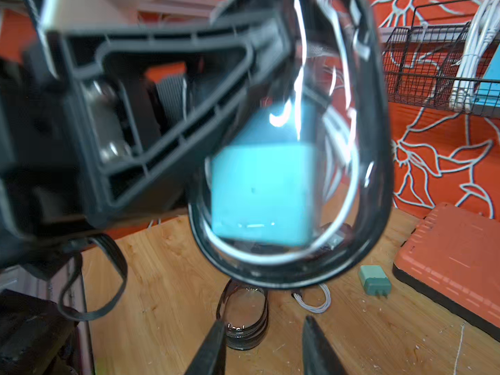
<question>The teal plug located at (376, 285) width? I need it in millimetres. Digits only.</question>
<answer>49</answer>
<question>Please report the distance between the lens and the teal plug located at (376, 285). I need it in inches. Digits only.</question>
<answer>16</answer>
